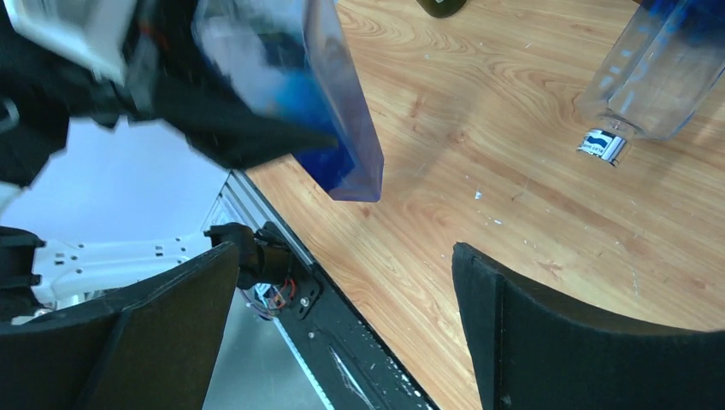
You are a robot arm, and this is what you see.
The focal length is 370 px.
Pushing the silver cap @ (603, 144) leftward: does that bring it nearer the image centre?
yes
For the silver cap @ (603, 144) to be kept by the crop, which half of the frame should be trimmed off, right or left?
left
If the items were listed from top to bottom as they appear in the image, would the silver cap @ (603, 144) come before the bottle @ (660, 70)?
no
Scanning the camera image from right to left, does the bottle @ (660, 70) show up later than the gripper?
no
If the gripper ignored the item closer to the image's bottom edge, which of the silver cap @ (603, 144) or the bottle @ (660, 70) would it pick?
the bottle
